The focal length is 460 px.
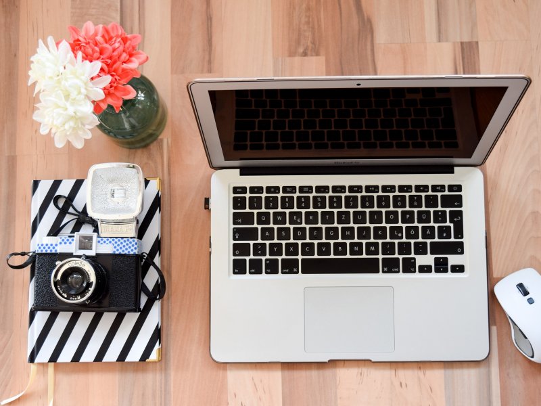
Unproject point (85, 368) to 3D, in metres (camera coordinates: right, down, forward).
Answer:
(-0.33, 0.30, 0.83)

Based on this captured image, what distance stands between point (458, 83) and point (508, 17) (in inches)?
15.7

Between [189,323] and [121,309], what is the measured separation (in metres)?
0.12

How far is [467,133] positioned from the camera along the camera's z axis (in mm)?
692

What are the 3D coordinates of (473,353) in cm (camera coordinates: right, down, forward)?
(35, 26, 78)

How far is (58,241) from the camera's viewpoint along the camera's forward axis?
779mm

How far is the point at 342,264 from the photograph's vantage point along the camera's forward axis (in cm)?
78

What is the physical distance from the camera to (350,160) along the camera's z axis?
0.75 meters

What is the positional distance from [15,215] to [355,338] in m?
0.65

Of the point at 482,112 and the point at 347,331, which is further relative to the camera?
the point at 347,331

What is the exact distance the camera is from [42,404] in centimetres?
83

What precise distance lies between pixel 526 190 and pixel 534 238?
0.09 metres

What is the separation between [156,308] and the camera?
82cm

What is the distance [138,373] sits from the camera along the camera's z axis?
828 millimetres

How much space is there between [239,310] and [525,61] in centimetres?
70

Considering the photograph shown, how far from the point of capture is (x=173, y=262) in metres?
0.84

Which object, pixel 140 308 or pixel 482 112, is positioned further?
pixel 140 308

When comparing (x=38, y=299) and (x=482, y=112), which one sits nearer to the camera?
(x=482, y=112)

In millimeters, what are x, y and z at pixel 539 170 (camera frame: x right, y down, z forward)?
(496, -59, 831)

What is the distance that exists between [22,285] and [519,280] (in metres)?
0.88

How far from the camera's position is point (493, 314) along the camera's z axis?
2.65 ft
